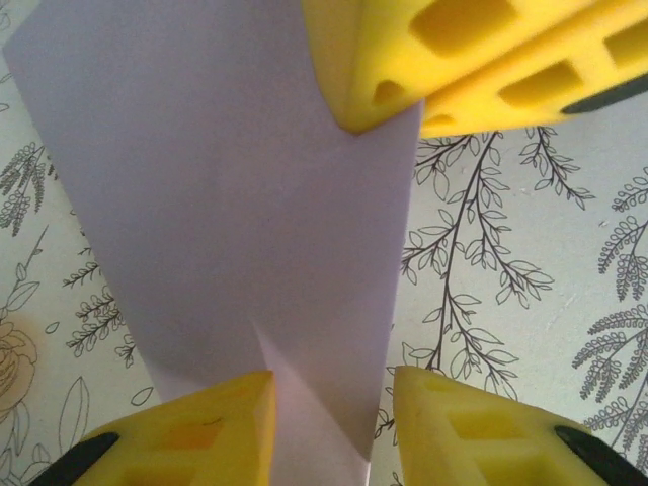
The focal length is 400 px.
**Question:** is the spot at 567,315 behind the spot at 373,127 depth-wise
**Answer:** yes

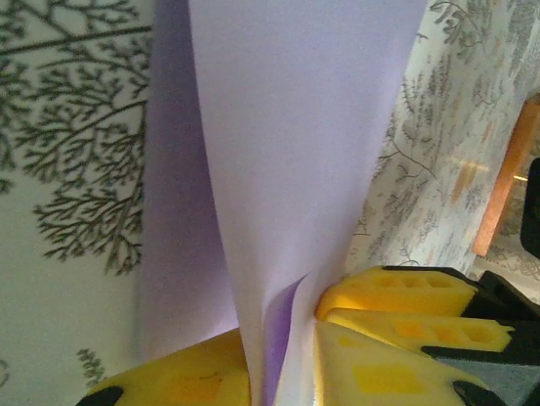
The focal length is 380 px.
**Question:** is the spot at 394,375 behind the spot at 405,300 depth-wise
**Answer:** no

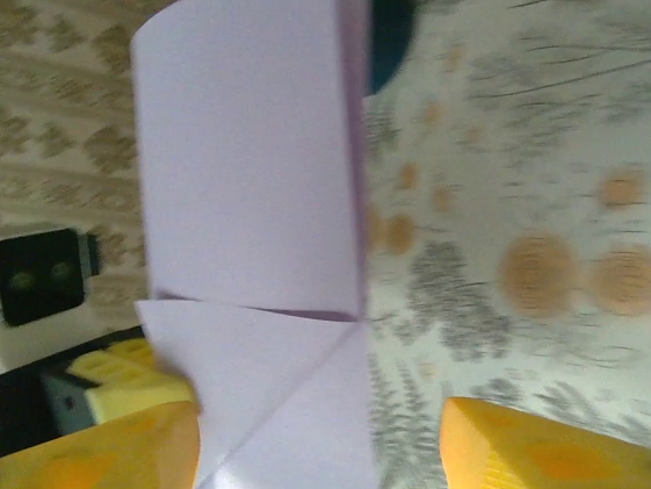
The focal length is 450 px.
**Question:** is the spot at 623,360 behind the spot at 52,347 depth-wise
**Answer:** no

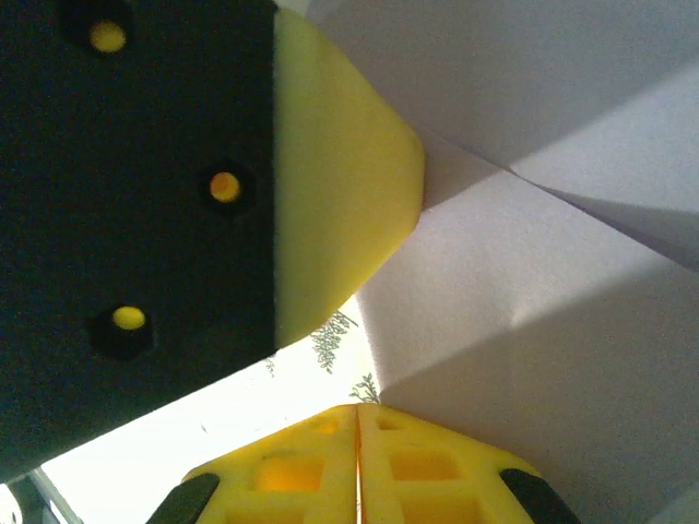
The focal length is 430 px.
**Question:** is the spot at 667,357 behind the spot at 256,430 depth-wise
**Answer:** no

